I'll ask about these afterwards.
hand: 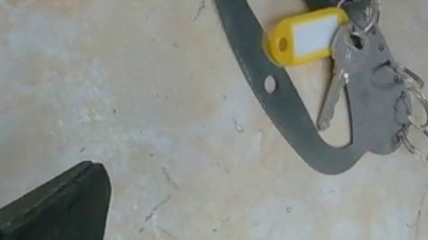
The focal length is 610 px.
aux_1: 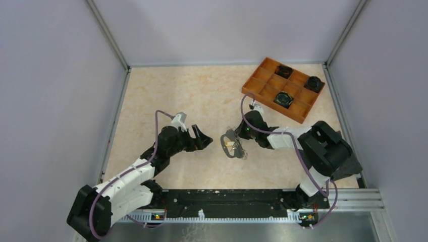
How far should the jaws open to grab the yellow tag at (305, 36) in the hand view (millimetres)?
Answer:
about 24 mm
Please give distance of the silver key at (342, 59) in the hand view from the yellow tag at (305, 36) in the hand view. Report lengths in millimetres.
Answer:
about 27 mm
